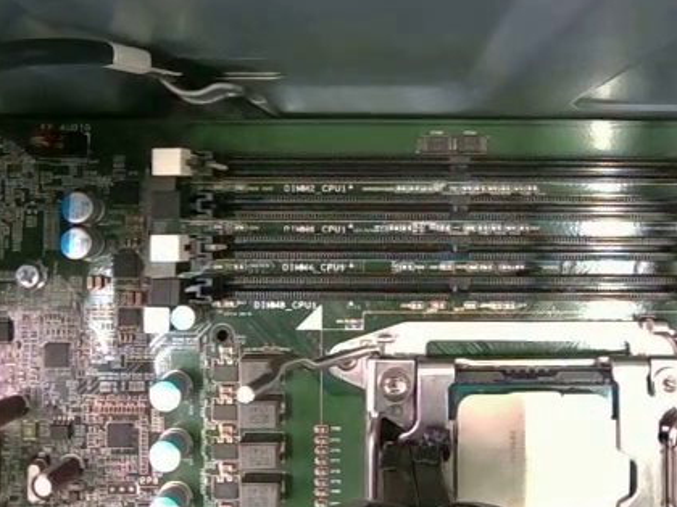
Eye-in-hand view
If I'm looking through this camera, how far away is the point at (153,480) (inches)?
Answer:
about 7 inches
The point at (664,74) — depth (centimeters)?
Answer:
about 13 centimeters
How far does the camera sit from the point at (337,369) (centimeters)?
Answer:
about 17 centimeters
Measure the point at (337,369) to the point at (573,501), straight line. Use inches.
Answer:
about 3 inches
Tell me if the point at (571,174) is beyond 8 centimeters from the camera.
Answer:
yep
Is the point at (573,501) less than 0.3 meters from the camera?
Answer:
yep
